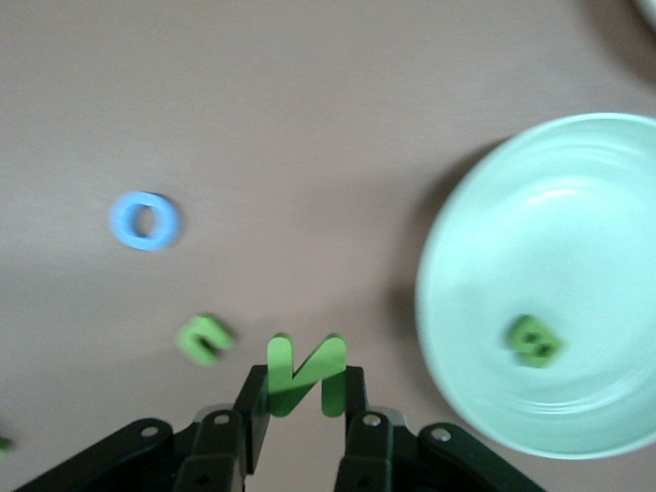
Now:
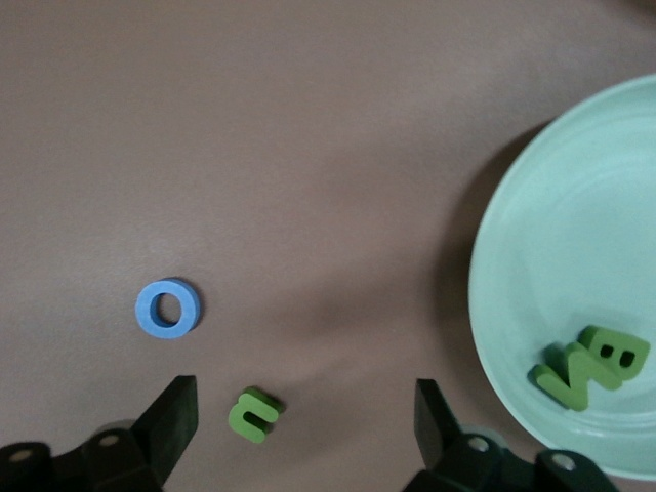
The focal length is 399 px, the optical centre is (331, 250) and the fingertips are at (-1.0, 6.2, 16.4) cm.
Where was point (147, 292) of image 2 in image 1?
[127, 200]
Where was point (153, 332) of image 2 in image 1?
[125, 240]
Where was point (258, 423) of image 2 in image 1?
[209, 347]
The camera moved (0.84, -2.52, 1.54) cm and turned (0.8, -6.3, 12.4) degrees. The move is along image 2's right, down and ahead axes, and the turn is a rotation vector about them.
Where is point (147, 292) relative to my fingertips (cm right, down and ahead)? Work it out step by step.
Match in image 1: (127, 200)
Lens distortion: small
With the camera's turn undone = (127, 200) rotated by (-0.8, 6.3, -12.4) degrees = (174, 246)
Disparity in y = 246 - 292 = -46 px
Pixels from centre = 246 - 250 = -4 px
Depth = (focal length · move down - pixels from centre · move ahead) / disparity = (399 · (-2.52) - (-4) · 1.54) / (-46) = (-1005.48 - (-6.16)) / (-46) = -999.32 / (-46) = 21.7 cm
Right of the camera = (x - centre x) · depth / focal length = (147 - 331) · 21.7 / 399 = -10.0 cm
Down from the camera = (y - centre y) · depth / focal length = (292 - 250) · 21.7 / 399 = 2.3 cm
From the fingertips = (right, down, depth) - fingertips = (-10.0, 2.3, 21.7) - (-1.0, 6.2, 16.4) = (-9.0, -3.9, 5.3) cm
Between the fingers? no
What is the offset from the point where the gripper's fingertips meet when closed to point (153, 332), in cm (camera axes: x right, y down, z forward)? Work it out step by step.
Match in image 1: (125, 240)
Lens distortion: small
With the camera's turn undone = (125, 240) rotated by (-0.8, 6.3, -12.4) degrees = (180, 284)
Disparity in y = 284 - 332 = -48 px
Pixels from centre = 284 - 250 = 34 px
Depth = (focal length · move down - pixels from centre · move ahead) / disparity = (399 · (-2.52) - 34 · 1.54) / (-48) = (-1005.48 - 52.36) / (-48) = -1057.84 / (-48) = 22.0 cm
Right of the camera = (x - centre x) · depth / focal length = (153 - 331) · 22.0 / 399 = -9.8 cm
Down from the camera = (y - centre y) · depth / focal length = (332 - 250) · 22.0 / 399 = 4.5 cm
From the fingertips = (right, down, depth) - fingertips = (-9.8, 4.5, 22.0) - (-1.0, 6.2, 16.4) = (-8.8, -1.7, 5.6) cm
Between the fingers? no
